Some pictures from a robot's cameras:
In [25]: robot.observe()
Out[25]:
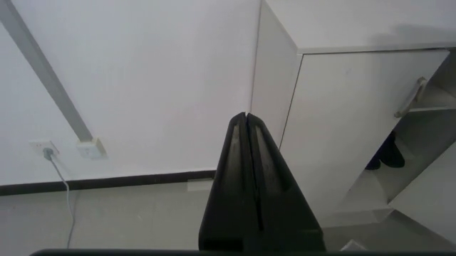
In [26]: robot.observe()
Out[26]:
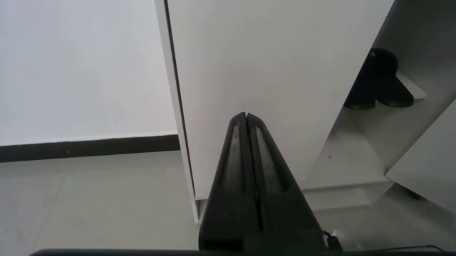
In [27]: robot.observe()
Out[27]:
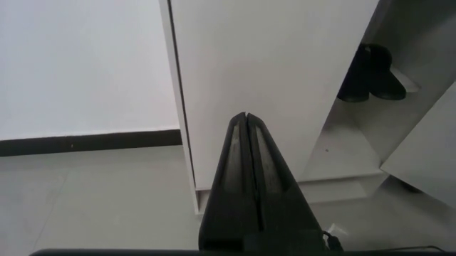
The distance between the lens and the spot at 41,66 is 56.2 centimeters.
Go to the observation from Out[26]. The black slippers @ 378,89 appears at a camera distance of 44.7 centimeters.
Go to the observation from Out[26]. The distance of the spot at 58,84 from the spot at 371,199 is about 87.2 centimeters.
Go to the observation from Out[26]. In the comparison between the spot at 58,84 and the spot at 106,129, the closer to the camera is the spot at 58,84.
